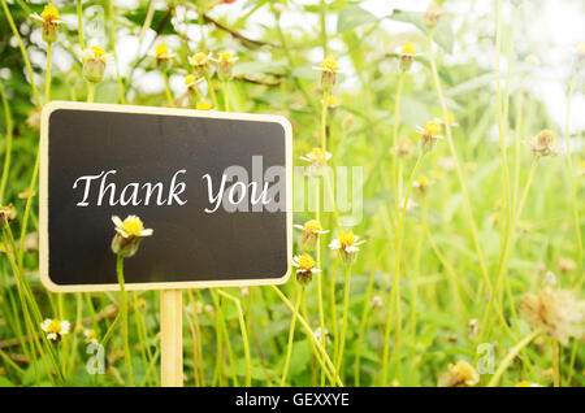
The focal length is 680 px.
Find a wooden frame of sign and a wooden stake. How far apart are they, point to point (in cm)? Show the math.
Wooden frame of sign: pixel (167, 117), depth: about 28.3 cm
Wooden stake: pixel (172, 338), depth: about 27.5 cm
Gap in the image plane: about 9.0 cm
Depth gap = 28.3 - 27.5 = 0.8 cm
Straight-line distance = sqrt(gap in the image plane^2 + depth gap^2) = sqrt(9.0^2 + 0.8^2) = 9.0 cm
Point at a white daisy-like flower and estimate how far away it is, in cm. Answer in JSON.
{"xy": [130, 227], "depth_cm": 24.2}
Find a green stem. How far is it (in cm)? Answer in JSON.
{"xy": [456, 164], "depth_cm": 32.1}
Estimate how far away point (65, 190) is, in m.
0.27
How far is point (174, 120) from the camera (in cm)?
28.4
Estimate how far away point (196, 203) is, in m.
0.28
